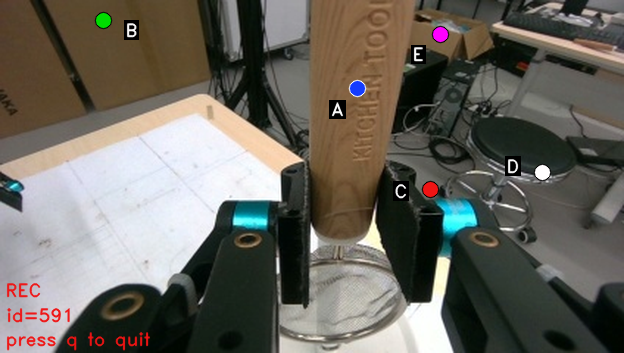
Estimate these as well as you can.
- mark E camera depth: 7.7 feet
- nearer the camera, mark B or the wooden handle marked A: The wooden handle marked A
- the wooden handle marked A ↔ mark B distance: 6.6 feet
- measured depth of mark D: 3.1 feet
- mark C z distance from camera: 5.0 feet
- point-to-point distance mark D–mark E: 5.8 feet
